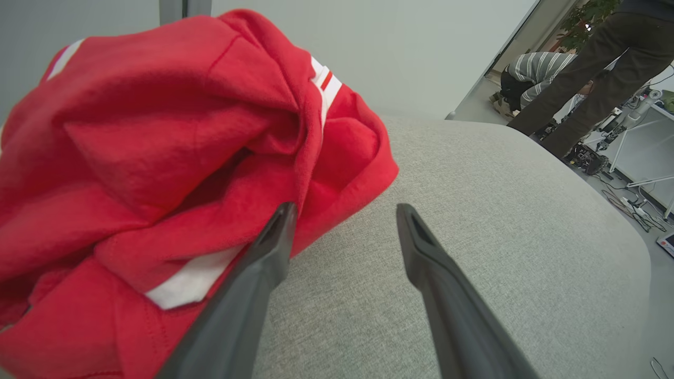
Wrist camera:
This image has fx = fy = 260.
(1) Depth estimate for the surface at (607, 190), please. Give it in cm. Round it. Leave out the unit.
Solution: 218
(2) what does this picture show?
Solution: a robot gripper's dark fingers are next to a crumpled red fabric item with white stripes on a grey surface, with people in the background.
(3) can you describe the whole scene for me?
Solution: a bunched-up red cloth with white stripes lies on a grey surface with a rounded edge, and two dark gripper fingers reach in from the bottom. in the background at the upper right, someone in dark trousers is standing and another person in a striped top is bent low. there are also cables and some equipment around the floor there.
(4) From the camera, how far is the legs at (608, 94), in cm? Round it. Leave out the unit.
Solution: 126
(5) 6 cm: is the surface at (233, 52) farther than that from the camera?
Solution: yes
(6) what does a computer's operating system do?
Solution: it manages the hardware and lets other programs run on the machine.
